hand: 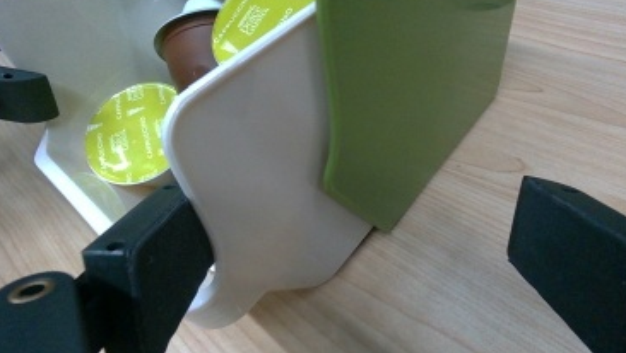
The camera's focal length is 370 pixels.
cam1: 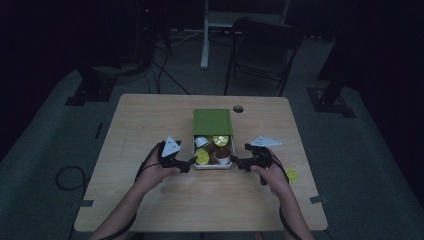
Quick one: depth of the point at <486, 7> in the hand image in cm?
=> Estimated at 15.4 centimetres.
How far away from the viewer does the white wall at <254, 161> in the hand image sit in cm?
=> 8.0 centimetres from the camera.
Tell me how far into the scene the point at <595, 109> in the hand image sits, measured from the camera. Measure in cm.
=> About 20.1 centimetres.
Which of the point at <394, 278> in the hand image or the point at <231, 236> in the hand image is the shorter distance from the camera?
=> The point at <231, 236> in the hand image is closest.
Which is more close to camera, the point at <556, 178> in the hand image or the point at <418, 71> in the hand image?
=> That would be the point at <418, 71> in the hand image.
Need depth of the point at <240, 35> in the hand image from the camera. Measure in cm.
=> That's 11.4 centimetres.
